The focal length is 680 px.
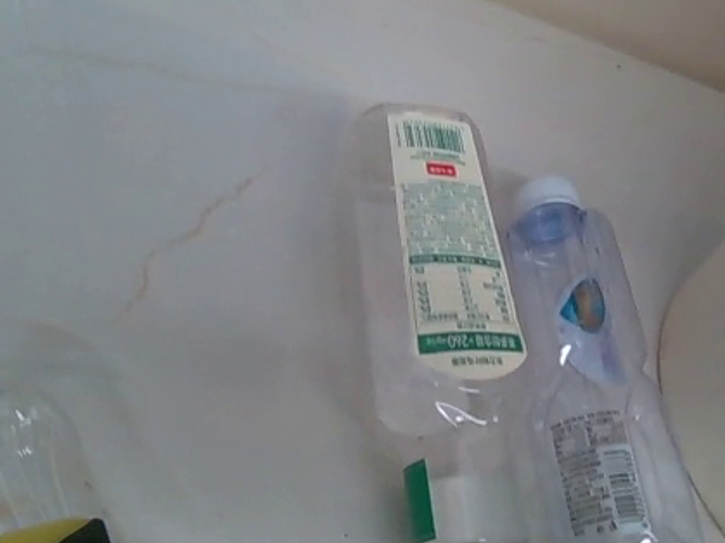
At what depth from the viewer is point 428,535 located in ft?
0.706

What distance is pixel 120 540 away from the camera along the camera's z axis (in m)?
0.230

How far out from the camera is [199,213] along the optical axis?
313 mm

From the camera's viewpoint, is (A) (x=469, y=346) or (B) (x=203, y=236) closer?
(A) (x=469, y=346)

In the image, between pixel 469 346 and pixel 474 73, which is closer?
pixel 469 346

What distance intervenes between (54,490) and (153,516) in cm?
5.2

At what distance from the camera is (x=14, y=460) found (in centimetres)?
19.4

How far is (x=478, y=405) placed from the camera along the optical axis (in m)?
0.226

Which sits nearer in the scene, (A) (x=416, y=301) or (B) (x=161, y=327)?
(A) (x=416, y=301)

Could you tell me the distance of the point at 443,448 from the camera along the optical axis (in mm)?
225

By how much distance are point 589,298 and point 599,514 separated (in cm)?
9.8

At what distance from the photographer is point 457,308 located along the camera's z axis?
0.234 m

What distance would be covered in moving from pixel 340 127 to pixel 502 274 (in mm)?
151

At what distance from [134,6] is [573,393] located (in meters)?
0.304

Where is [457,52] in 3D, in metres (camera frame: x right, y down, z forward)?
(0.060, -0.136, 0.424)

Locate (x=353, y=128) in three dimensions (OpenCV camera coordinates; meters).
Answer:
(-0.004, -0.075, 0.365)

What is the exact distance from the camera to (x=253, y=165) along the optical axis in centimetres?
33.6
